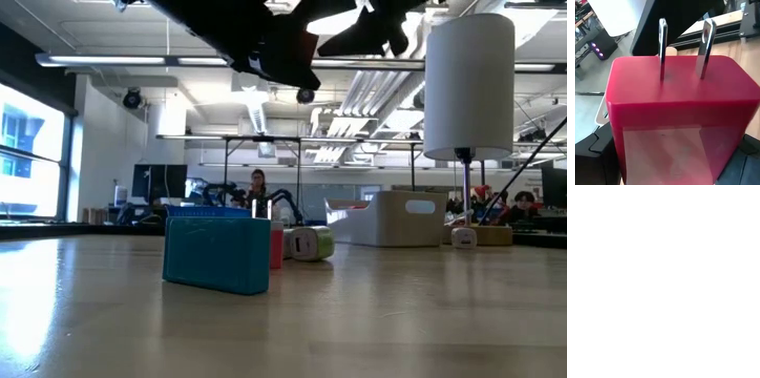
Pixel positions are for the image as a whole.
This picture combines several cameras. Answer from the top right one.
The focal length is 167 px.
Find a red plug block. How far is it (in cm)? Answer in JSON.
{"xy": [683, 97], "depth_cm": 4.5}
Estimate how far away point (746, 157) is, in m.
0.062
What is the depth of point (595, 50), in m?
3.406
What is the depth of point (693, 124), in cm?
5.0
